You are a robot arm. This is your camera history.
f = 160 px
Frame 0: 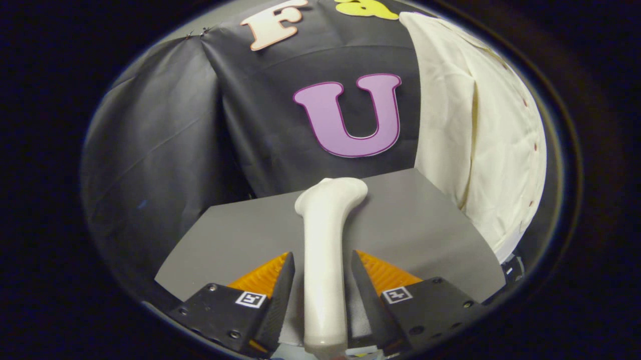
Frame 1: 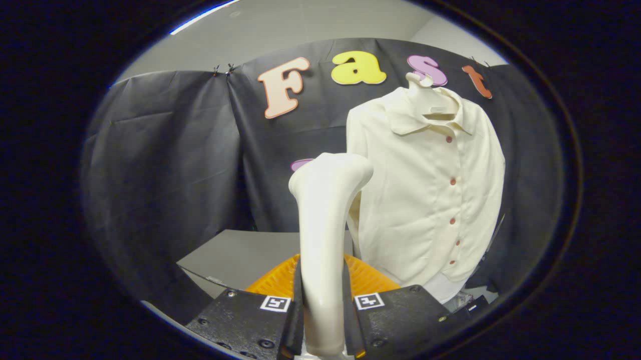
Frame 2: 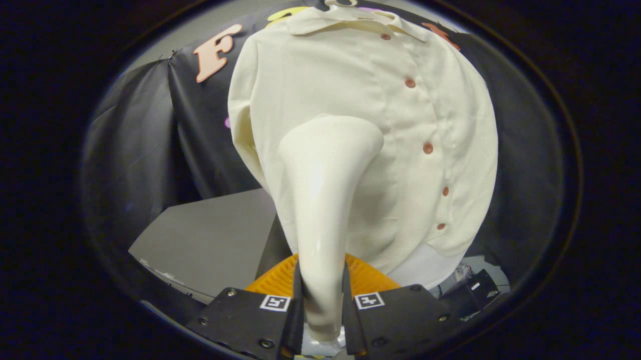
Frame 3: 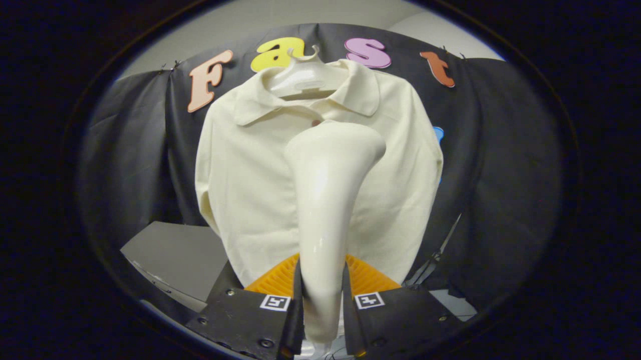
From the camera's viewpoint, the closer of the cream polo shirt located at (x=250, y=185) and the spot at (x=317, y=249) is the spot at (x=317, y=249).
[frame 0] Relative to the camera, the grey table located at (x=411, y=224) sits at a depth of 182 millimeters.
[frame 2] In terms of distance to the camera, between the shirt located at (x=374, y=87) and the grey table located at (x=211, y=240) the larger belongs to the grey table.
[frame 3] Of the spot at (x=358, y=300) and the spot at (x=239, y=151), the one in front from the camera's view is the spot at (x=358, y=300).
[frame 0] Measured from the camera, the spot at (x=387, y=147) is 498 millimeters away.
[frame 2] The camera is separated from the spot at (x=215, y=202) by 376 millimeters.
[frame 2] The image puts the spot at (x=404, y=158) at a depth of 182 millimeters.
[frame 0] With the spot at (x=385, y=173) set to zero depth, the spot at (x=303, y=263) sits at -386 millimeters.
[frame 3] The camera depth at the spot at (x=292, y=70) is 198 millimeters.
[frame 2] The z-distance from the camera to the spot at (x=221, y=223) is 277 millimeters.
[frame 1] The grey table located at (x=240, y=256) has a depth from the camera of 401 millimeters.
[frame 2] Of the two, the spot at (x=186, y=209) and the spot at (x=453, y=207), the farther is the spot at (x=186, y=209).
